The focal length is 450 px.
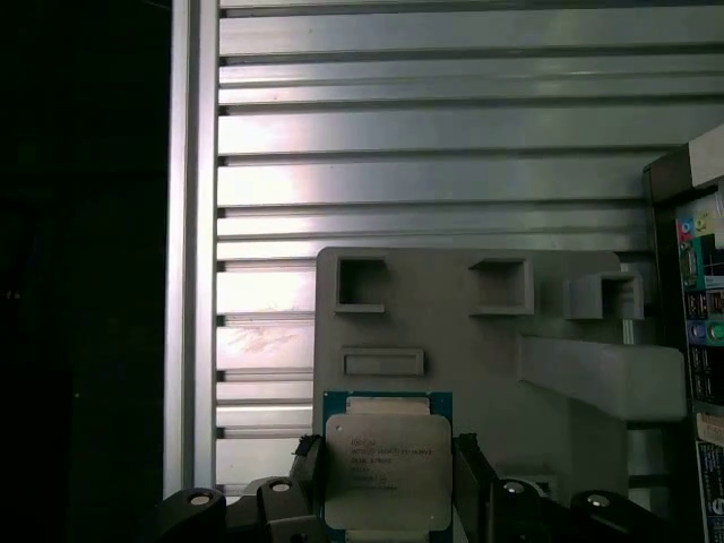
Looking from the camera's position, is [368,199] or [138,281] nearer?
[368,199]

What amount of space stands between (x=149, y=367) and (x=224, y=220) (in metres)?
0.958

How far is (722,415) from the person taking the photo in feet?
0.900

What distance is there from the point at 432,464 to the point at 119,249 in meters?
1.223

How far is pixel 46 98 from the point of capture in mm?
1222

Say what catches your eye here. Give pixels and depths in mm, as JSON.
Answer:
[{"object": "grey holder tray", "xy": [475, 328], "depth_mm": 315}, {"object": "cpu", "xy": [387, 468], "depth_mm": 149}]

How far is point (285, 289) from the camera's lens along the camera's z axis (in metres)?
0.327

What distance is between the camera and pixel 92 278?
116.8cm

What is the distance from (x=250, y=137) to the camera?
33.8 cm

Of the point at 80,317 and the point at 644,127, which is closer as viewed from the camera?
the point at 644,127

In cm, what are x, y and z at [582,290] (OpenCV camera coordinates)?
(14.7, 0.8, 29.5)

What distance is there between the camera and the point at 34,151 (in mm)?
1207

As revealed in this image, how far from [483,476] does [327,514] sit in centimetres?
5.7

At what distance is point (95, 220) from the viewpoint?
1.180 meters

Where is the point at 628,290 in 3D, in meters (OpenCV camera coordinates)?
(0.171, 0.008, 0.284)

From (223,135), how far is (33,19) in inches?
54.41

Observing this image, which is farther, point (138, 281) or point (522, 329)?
point (138, 281)

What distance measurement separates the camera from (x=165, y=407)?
319 millimetres
